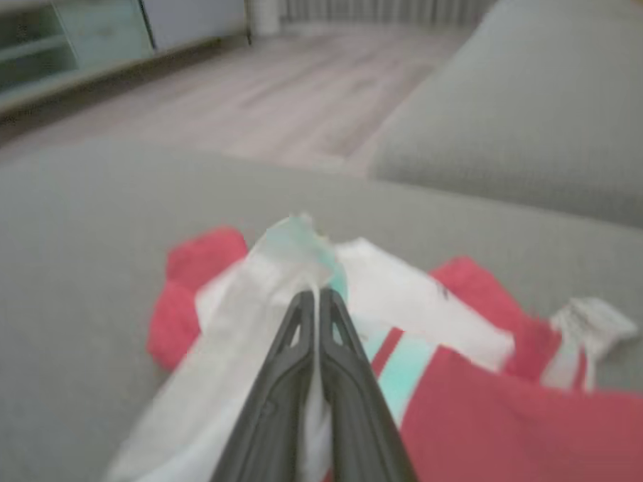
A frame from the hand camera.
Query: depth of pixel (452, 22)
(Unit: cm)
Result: 305.1 cm, roughly.
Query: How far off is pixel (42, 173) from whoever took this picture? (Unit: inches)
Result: Approximately 15.2 in.
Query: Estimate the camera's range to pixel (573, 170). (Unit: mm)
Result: Depth: 397 mm.
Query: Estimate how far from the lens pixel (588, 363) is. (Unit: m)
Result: Maybe 0.151 m.
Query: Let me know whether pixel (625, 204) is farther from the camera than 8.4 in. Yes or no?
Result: Yes.
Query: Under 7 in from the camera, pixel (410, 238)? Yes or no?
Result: No.
